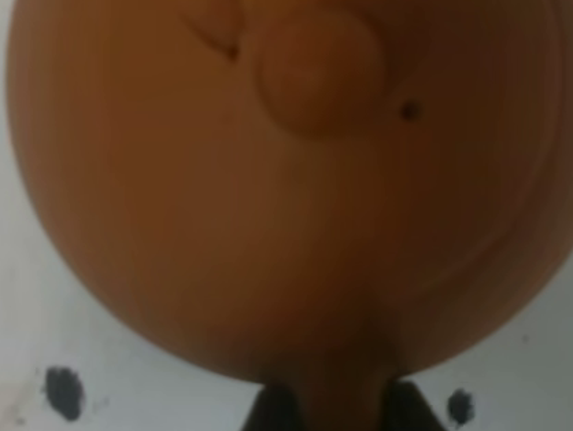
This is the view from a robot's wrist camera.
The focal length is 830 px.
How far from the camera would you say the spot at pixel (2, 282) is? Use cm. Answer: Depth: 20 centimetres.
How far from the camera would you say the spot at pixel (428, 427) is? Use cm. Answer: Depth: 10 centimetres.
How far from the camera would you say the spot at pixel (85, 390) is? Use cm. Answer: Depth: 21 centimetres.
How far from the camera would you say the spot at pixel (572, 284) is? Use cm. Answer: Depth: 25 centimetres.
